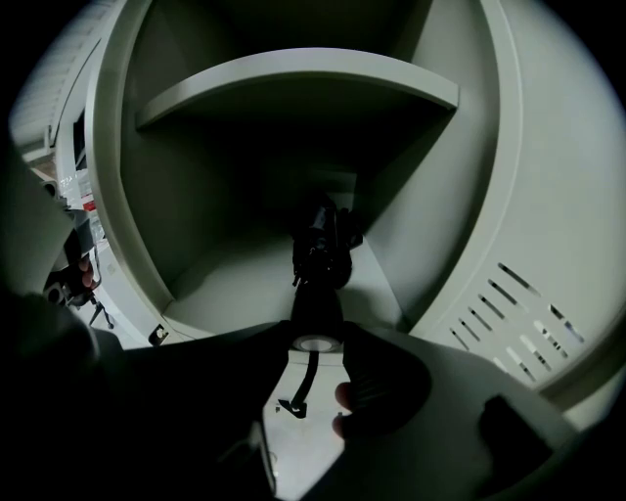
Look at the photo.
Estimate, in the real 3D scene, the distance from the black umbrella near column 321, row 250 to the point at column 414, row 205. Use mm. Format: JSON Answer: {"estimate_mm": 107}
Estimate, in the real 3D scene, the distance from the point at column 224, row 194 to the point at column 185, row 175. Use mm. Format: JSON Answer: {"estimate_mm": 101}
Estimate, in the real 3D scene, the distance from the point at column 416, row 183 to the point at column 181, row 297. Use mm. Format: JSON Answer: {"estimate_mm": 288}
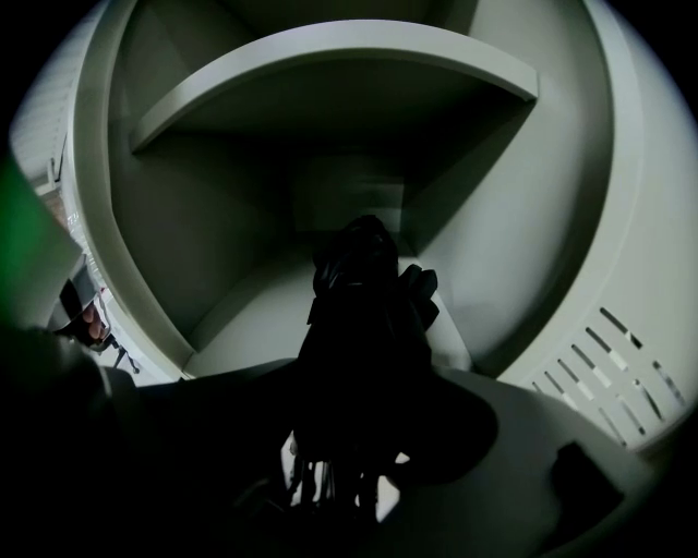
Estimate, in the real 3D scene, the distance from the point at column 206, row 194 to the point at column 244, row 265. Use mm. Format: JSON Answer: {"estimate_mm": 118}
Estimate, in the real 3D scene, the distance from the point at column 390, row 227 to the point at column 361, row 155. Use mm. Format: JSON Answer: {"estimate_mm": 193}
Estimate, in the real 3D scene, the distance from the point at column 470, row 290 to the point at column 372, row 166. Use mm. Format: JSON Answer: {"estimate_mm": 353}
